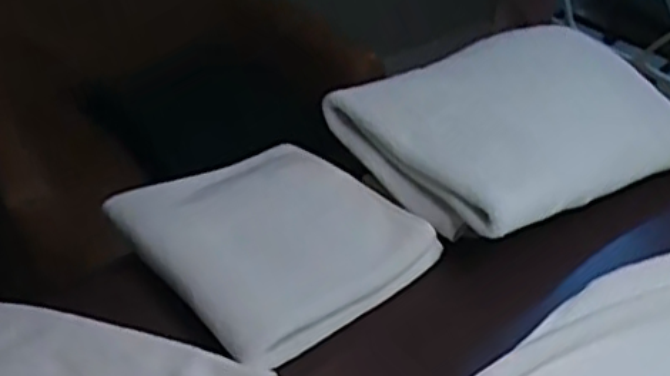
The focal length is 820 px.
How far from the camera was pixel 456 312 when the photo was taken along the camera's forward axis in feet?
2.86

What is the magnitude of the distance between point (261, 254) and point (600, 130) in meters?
0.41

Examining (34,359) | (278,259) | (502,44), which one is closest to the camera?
(34,359)

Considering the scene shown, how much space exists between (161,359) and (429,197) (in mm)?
330

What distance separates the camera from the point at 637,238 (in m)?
0.92

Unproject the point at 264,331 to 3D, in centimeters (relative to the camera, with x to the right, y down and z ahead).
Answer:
(-6.4, 12.9, 74.2)

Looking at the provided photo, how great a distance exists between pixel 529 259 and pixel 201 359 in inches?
14.51

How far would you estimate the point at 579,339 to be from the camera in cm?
76.6

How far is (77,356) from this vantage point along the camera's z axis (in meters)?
0.72

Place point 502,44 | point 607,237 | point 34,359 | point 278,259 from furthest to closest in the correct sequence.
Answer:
point 502,44 → point 607,237 → point 278,259 → point 34,359

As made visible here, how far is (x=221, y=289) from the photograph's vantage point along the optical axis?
775mm

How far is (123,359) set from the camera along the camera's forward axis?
718 mm

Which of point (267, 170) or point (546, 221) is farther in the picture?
point (267, 170)

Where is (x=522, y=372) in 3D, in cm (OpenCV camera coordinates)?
(16.3, 16.1, 73.5)

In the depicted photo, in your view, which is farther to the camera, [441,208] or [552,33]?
[552,33]

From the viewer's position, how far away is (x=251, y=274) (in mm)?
795

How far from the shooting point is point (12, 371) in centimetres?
70.5

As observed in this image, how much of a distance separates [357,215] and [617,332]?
27.0 centimetres

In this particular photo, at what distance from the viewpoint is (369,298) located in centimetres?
79.9

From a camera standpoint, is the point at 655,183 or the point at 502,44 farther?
the point at 502,44

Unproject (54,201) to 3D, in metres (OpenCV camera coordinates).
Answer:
(-0.498, 0.024, 1.442)

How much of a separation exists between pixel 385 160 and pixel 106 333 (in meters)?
0.35

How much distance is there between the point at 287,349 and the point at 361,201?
0.20 m
